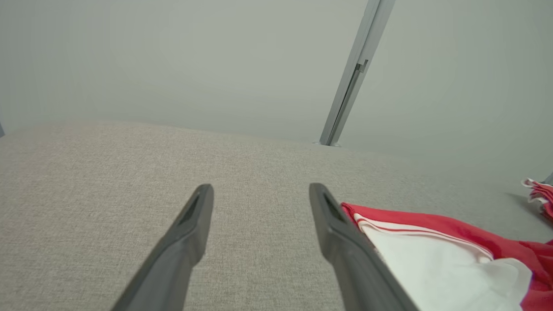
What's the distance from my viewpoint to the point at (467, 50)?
Around 67.5 centimeters
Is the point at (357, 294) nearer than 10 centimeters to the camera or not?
Yes
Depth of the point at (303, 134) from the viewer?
Around 75.8 centimeters
